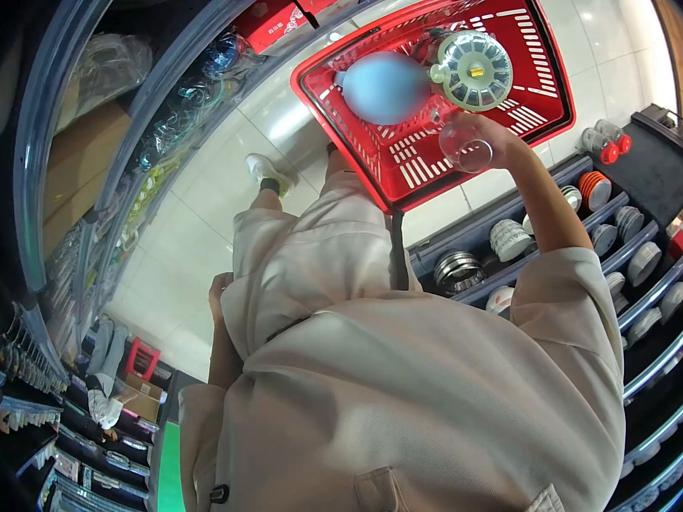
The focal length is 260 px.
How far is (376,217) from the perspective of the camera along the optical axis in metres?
0.460

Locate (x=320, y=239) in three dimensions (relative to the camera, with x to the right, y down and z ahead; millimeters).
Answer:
(-33, -26, 416)

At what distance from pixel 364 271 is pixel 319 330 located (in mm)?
127

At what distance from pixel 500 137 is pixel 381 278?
28.6 cm

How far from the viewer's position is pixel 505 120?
1.382ft

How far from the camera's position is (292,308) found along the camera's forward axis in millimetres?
334

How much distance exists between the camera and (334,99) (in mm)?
454

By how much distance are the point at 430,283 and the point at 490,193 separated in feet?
1.932

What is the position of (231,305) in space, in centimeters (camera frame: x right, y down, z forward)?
(-18.9, 8.4, 41.5)

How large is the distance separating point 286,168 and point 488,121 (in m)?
0.952

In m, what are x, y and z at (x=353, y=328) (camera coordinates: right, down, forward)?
(0.011, 0.069, 0.245)

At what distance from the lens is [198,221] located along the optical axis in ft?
4.459

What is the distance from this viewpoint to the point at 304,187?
3.837ft

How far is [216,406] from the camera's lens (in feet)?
0.857

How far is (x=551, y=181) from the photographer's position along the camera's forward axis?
26.3 centimetres

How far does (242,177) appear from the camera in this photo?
1181 mm
